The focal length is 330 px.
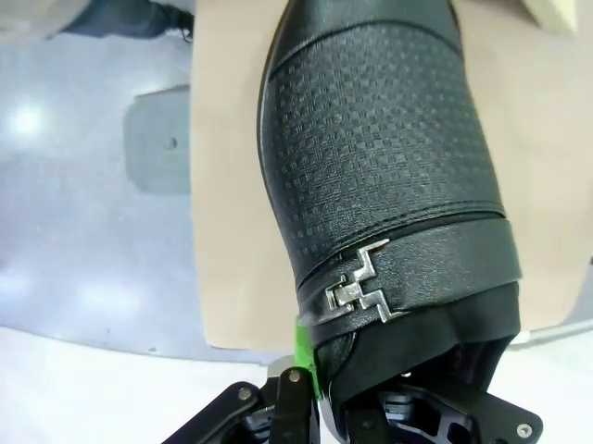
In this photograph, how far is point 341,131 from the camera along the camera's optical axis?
0.10 meters

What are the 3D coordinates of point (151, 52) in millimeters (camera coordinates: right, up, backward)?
(-545, 676, -989)

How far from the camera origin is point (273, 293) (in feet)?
1.26

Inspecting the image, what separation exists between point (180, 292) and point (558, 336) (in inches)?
80.41

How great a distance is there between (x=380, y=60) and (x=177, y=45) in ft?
3.90

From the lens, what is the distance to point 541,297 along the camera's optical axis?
423 millimetres

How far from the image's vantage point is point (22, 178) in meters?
1.12

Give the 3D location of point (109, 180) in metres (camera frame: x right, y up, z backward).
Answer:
(-0.763, 0.233, -1.159)

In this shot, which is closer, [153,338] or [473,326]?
[473,326]

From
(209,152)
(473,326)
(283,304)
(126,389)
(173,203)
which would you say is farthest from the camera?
(126,389)

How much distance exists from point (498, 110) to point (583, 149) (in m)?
0.17

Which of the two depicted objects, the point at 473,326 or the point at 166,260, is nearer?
the point at 473,326

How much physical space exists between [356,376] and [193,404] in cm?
176.1

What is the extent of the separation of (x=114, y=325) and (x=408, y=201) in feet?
5.54

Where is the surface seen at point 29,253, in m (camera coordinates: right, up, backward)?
(-1.348, -0.070, -1.258)

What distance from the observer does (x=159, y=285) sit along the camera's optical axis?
4.414 feet

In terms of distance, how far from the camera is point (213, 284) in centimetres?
37.4

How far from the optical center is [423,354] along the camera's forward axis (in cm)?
8.4

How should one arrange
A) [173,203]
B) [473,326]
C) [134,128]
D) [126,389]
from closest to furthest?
1. [473,326]
2. [134,128]
3. [173,203]
4. [126,389]

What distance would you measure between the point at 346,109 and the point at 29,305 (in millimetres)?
2008

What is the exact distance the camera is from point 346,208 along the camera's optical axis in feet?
0.33

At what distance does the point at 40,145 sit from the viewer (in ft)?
3.52

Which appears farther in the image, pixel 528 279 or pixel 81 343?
pixel 81 343
